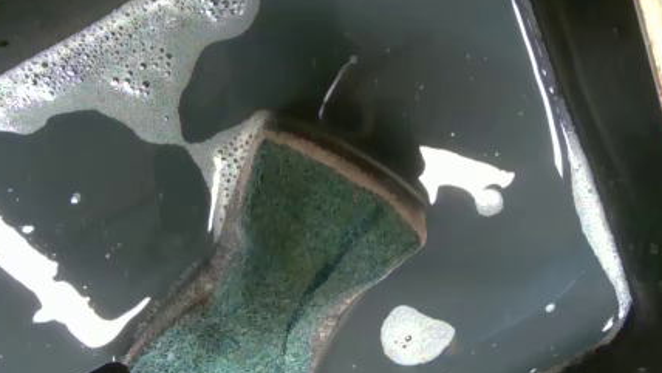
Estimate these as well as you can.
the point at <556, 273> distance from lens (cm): 16
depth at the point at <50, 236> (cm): 15
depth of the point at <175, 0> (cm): 13
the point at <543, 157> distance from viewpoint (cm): 15
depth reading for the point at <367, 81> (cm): 14
